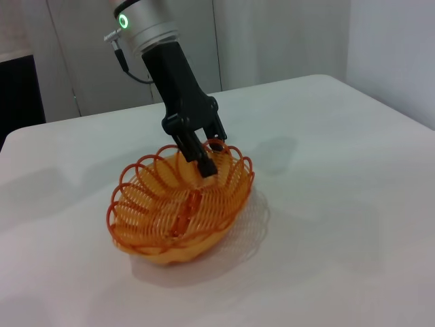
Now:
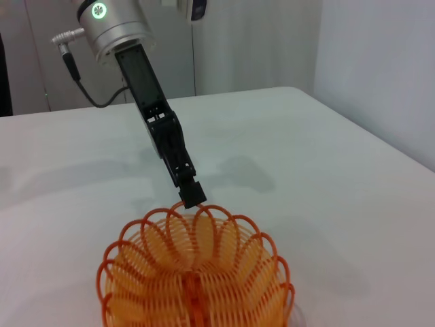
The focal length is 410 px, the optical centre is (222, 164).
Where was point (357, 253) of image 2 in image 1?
[409, 256]
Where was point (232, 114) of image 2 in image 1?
[261, 110]
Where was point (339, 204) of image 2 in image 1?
[384, 201]
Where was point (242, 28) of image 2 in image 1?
[267, 19]
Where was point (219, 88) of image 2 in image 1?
[246, 83]
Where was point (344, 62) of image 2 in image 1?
[379, 47]
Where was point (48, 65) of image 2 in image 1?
[75, 70]
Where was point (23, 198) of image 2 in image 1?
[54, 209]
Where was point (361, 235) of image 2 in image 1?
[412, 235]
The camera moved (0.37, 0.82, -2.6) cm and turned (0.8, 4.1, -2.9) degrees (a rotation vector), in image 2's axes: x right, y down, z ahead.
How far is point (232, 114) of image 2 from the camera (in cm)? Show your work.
In image 1: (261, 110)
Lens distortion: small
Corrected for the turn = (261, 110) rotated by (-0.8, -4.1, 2.9) degrees = (234, 117)
Disparity in y = 117 - 114 = 3 px, too small to triangulate
Estimated depth ≈ 75.9 cm
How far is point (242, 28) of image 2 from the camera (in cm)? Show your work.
In image 1: (267, 19)
Lens distortion: small
Corrected for the turn = (267, 19) rotated by (-0.8, -4.1, 2.9) degrees = (244, 28)
Disparity in x = 244 - 242 = 2 px, too small to triangulate
Estimated depth ≈ 136.7 cm
